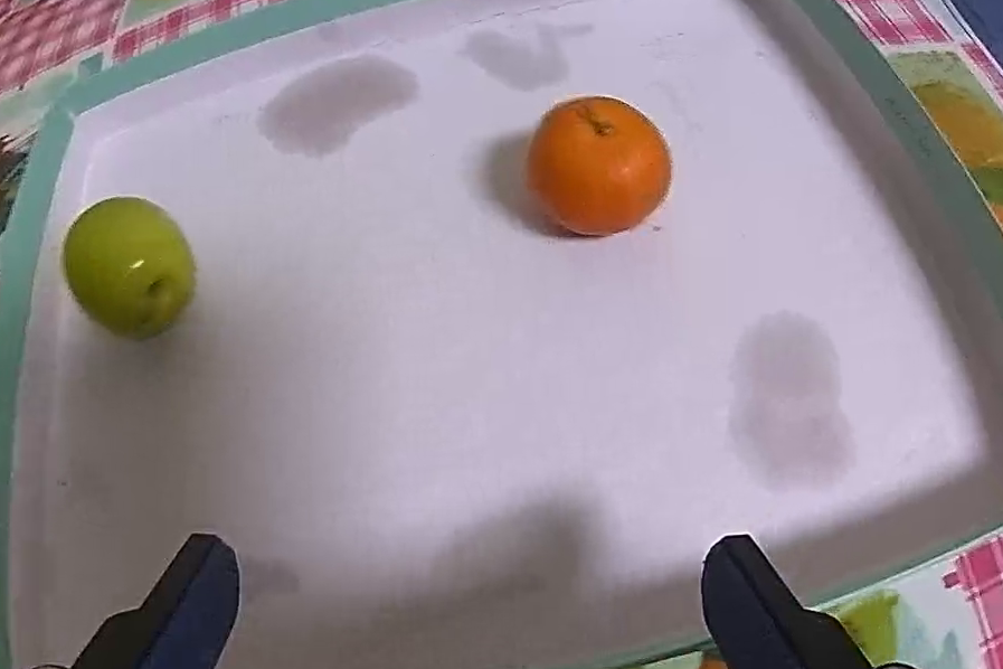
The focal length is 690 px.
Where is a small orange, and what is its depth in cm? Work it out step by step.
Position in the image: (595, 165)
Opposite edges: (527, 166), (670, 166)
Size in pixels = 670 - 527 = 143 px
Physical size ≈ 3.8 cm
Distance = focal length * physical size / size in pixels = 690 * 3.8 / 143 = 18.3 cm
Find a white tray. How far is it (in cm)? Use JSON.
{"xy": [471, 442], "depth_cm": 17.1}
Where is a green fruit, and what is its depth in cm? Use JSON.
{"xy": [130, 265], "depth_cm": 17.4}
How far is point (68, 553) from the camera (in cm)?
17.3
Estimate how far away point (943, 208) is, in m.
0.16
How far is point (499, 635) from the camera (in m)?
0.15
